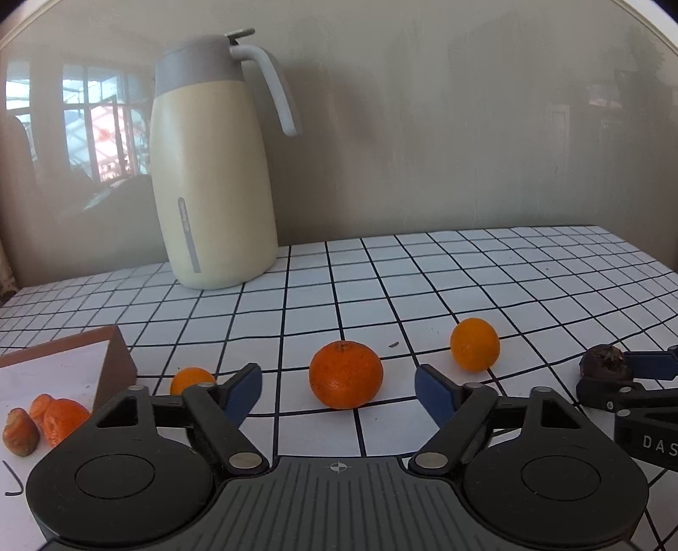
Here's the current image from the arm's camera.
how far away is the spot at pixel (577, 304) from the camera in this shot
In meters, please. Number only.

0.250

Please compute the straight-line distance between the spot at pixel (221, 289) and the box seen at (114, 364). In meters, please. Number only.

0.170

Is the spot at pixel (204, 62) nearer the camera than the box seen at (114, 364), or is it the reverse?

box seen at (114, 364)

